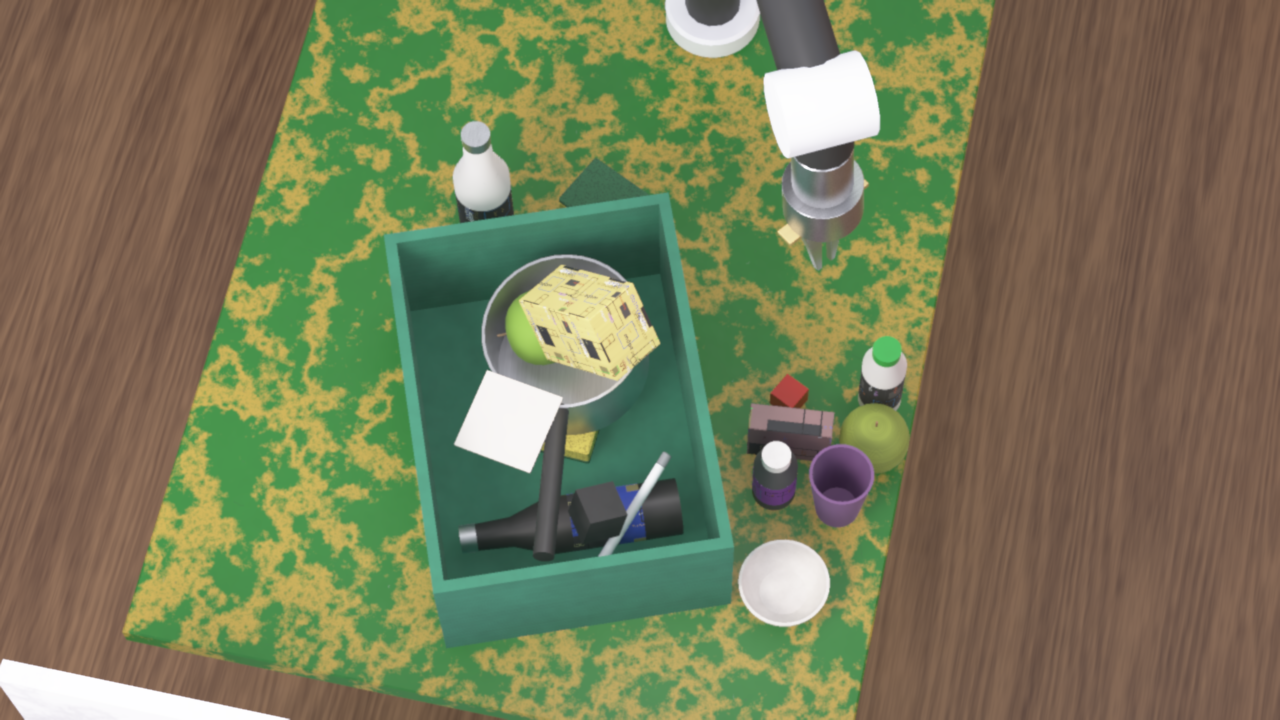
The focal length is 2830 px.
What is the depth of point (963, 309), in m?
4.057
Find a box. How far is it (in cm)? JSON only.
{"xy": [789, 429], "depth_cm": 295.8}
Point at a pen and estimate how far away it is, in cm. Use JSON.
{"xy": [638, 501], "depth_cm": 292.7}
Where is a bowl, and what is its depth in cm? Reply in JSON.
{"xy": [784, 583], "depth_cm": 296.0}
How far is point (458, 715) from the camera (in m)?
3.820
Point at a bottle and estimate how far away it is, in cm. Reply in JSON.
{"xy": [481, 178], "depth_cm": 297.5}
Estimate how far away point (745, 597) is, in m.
2.933
